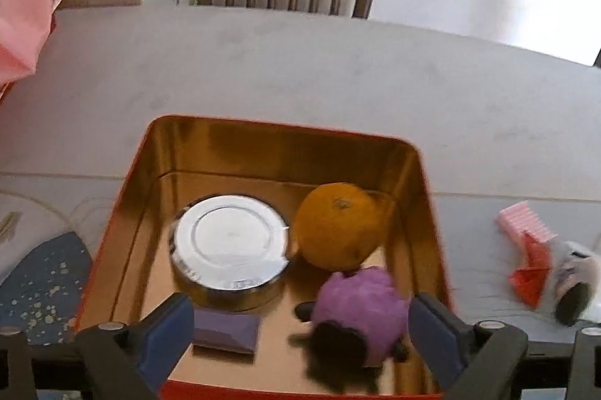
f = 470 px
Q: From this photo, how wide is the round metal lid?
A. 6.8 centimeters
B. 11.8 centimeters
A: A.
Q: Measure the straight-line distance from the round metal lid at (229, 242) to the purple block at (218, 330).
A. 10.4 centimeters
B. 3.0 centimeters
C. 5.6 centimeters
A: C.
